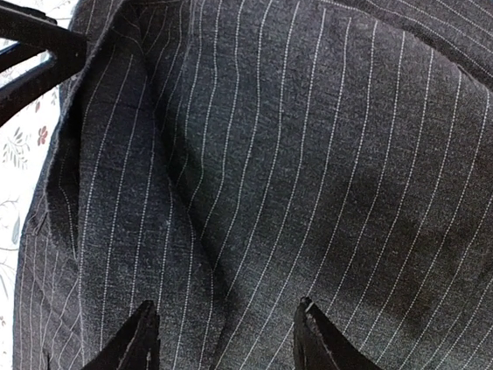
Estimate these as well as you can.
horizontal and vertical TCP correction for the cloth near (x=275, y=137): Right 22 mm; up 42 mm.
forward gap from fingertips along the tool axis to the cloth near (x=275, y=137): 57 mm.
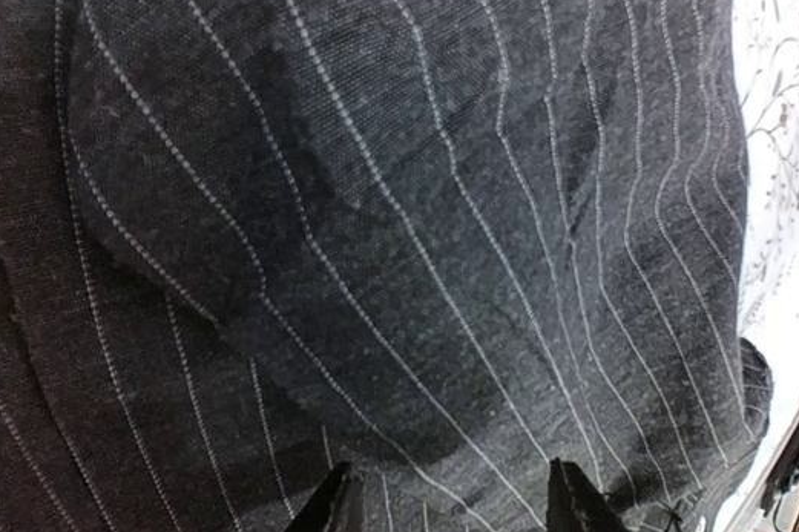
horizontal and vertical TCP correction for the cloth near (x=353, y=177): Left 16 mm; up 60 mm.
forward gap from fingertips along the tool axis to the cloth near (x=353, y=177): 10 mm.
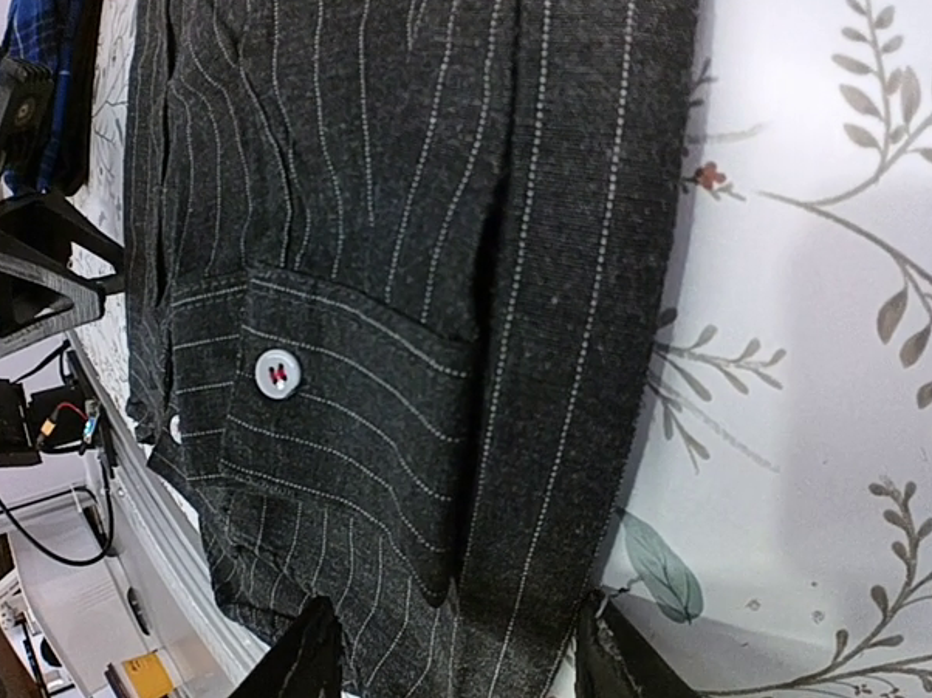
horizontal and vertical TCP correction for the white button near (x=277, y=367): Left 40 mm; up 34 mm.
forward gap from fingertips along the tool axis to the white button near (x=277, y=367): 41 mm.
